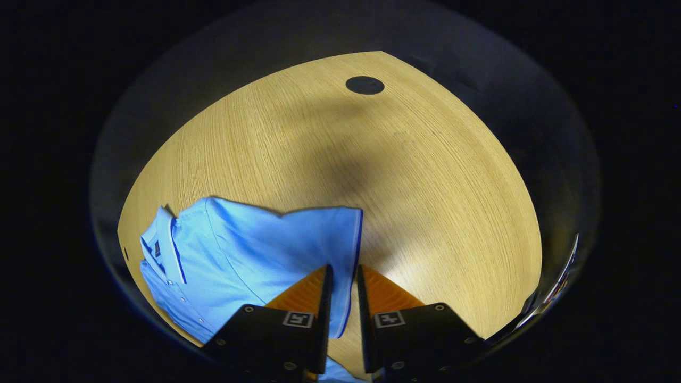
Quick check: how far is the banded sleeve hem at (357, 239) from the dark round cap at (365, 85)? Somewhere around 8.1 in.
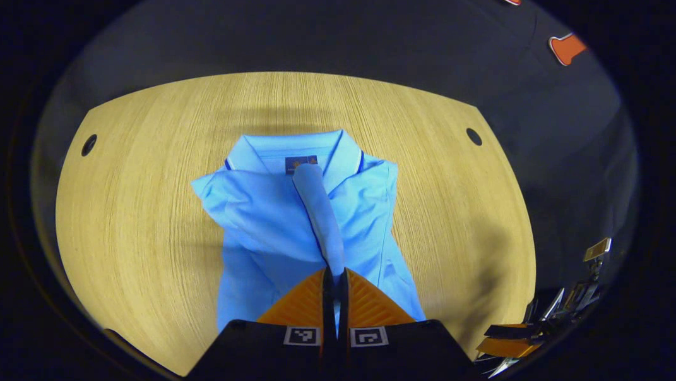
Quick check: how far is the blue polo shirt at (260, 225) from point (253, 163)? Somewhere around 3.5 in.
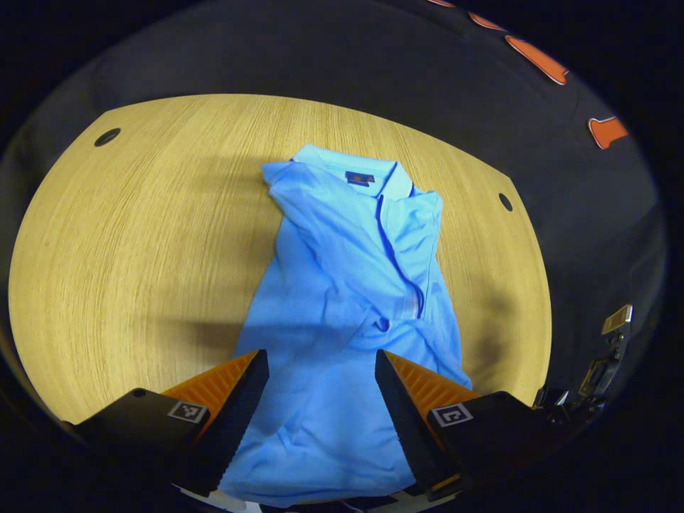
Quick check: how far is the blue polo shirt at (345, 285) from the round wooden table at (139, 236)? Somewhere around 9.1 in.
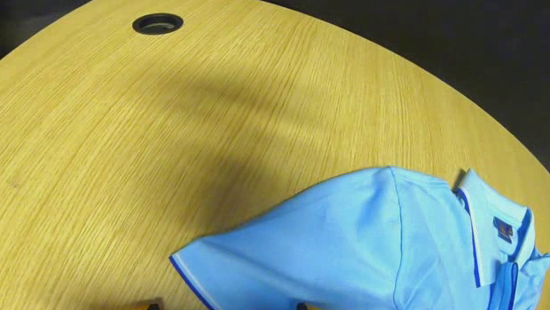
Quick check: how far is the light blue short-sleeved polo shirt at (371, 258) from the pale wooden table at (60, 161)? Somewhere around 9.1 in.
